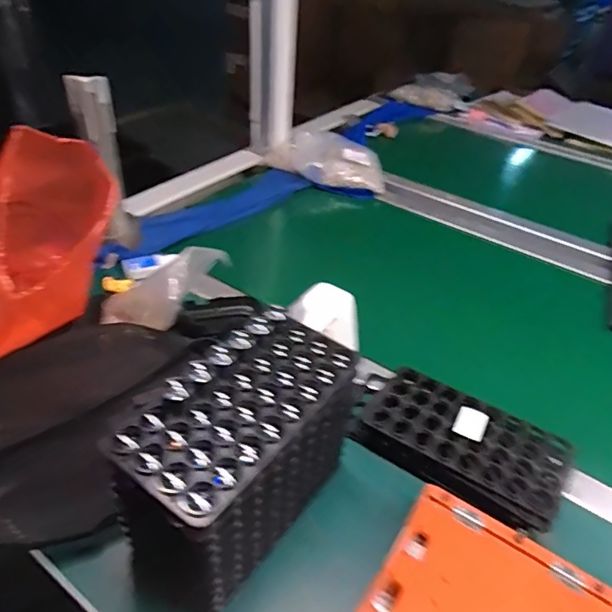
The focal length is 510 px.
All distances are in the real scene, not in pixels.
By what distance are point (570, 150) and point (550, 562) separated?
1150 millimetres

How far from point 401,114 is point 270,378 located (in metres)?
1.164

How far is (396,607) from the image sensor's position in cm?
35.7

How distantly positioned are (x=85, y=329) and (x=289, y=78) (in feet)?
2.395

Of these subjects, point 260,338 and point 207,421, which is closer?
point 207,421

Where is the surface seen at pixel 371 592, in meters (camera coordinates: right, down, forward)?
(0.047, 0.208, 0.369)

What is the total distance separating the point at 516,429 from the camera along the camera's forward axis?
532 mm

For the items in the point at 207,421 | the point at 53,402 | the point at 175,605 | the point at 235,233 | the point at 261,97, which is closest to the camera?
the point at 207,421

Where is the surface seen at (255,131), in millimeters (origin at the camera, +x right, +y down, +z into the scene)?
(-113, -392, 1146)

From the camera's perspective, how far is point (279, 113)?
111.1cm

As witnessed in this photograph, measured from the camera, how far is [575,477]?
519mm

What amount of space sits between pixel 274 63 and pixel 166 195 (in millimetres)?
358

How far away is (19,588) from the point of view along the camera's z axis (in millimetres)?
591

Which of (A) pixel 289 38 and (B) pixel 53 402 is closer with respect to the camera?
(B) pixel 53 402

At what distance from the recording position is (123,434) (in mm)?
358

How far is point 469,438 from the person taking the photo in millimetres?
519

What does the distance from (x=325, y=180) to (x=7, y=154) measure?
62.1 centimetres

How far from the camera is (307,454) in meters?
0.428

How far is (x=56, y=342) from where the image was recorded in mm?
567

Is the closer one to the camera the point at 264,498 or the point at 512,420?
the point at 264,498

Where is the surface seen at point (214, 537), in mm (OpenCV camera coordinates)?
(-60, 151, 334)

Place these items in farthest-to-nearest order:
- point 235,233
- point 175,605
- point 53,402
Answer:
point 235,233
point 53,402
point 175,605

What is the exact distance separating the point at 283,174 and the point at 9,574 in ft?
2.509
